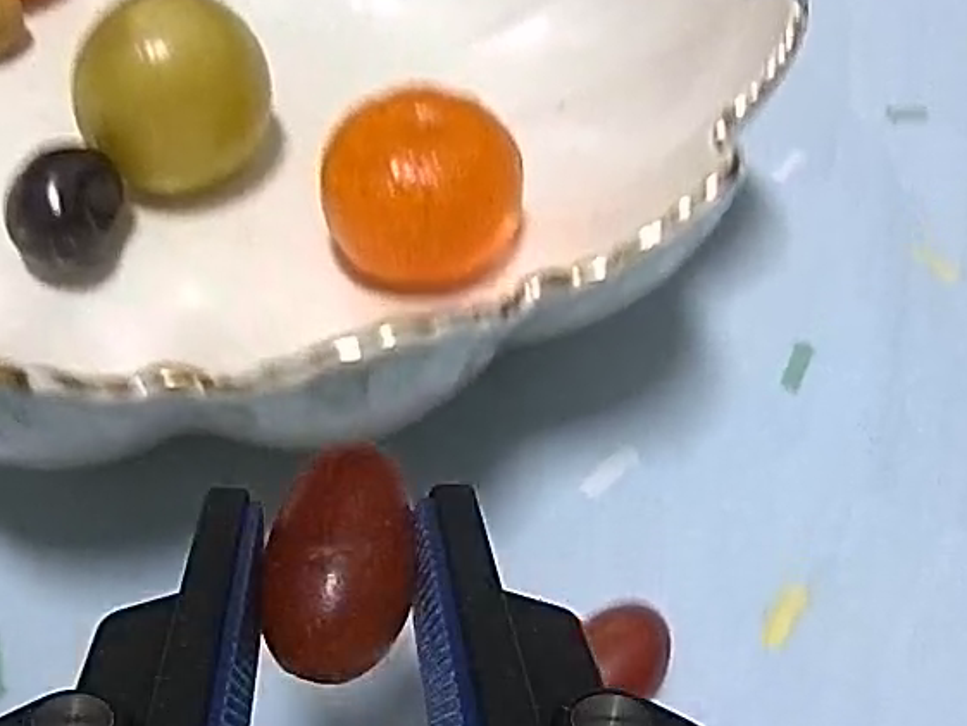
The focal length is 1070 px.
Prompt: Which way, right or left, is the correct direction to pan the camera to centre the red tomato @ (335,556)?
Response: left

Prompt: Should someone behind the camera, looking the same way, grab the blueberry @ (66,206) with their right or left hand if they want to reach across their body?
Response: right

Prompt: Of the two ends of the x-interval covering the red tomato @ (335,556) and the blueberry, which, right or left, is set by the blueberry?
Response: left

